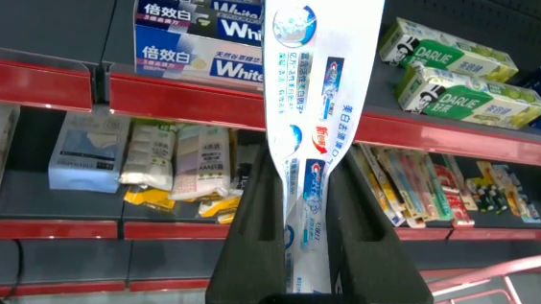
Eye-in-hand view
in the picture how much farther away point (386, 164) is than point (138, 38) by 63.6 cm
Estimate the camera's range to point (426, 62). About 46.7 cm.
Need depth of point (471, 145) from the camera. Point (471, 145) sits about 46.0 cm away.
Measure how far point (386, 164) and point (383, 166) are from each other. Somewhere around 1.4 cm.
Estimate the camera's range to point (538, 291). About 155.5 cm.
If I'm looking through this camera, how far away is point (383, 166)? I'd say 89.6 cm.
